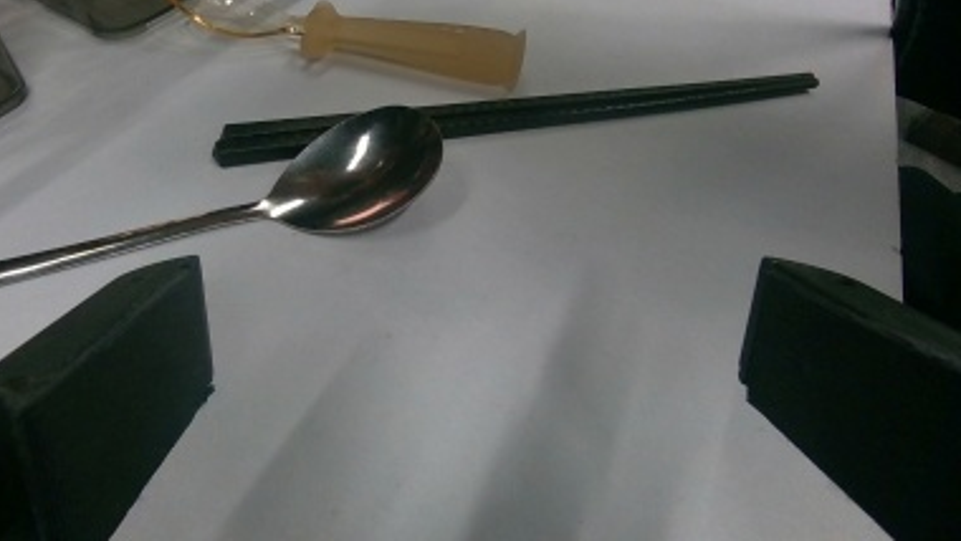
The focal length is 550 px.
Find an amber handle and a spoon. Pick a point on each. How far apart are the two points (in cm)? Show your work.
Amber handle: pixel (466, 54), depth ≈ 19.5 cm
Spoon: pixel (355, 178), depth ≈ 15.2 cm
Difference across the image ≈ 5.9 cm
Depth difference = 19.5 - 15.2 = 4.3 cm
Distance = √(difference across the image² + depth difference²) = √(5.9² + 4.3²) = 7.3 cm
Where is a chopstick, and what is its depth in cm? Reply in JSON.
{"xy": [269, 140], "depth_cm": 16.7}
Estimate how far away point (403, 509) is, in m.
0.115
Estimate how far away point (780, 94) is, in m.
0.225
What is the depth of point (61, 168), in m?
0.157
